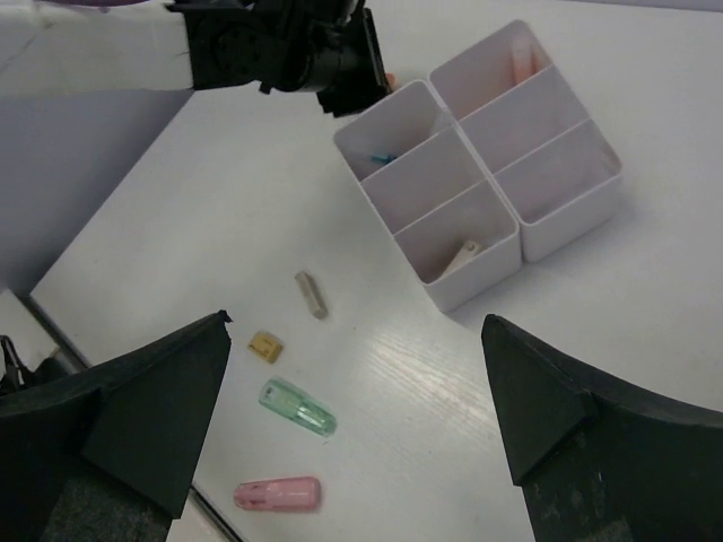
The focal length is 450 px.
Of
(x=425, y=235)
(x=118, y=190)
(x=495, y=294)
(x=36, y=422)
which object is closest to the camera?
(x=36, y=422)

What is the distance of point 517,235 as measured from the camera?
361 mm

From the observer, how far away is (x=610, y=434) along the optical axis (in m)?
0.07

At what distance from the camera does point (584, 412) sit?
77 mm

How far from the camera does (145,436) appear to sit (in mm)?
95

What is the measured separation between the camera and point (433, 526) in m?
0.35

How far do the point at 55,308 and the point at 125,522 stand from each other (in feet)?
2.24

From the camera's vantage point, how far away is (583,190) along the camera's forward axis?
41.5 cm

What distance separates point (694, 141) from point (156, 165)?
0.71 m

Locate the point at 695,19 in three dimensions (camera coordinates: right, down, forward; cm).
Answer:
(34.6, -26.5, 46.9)

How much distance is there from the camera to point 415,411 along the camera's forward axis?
395 mm

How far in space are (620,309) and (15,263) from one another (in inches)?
32.75

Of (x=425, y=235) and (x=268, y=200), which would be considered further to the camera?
(x=268, y=200)

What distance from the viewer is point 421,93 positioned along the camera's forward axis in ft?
1.27

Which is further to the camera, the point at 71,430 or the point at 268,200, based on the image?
the point at 268,200

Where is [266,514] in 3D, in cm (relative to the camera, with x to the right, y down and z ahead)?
(-9.6, 22.5, 40.2)

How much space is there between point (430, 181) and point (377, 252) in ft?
0.38

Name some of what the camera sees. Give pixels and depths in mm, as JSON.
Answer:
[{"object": "box", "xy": [566, 220], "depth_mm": 372}, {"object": "green marker", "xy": [297, 409], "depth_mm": 424}]
